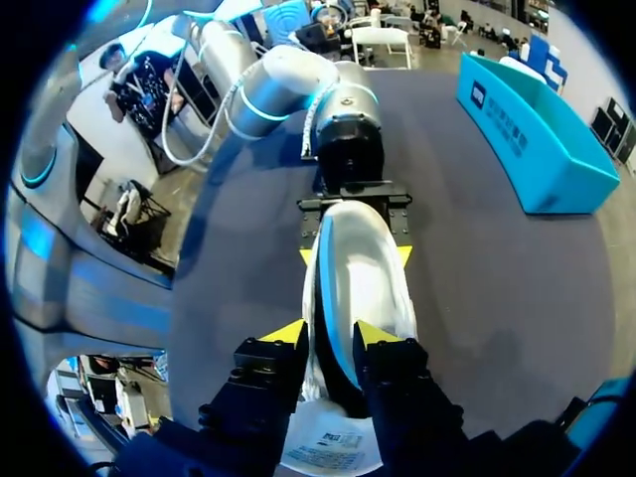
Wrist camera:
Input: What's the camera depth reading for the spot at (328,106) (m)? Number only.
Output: 0.241
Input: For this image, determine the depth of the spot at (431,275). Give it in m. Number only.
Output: 0.238
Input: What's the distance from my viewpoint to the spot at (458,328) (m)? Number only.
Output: 0.205
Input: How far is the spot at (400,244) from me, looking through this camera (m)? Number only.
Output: 0.211
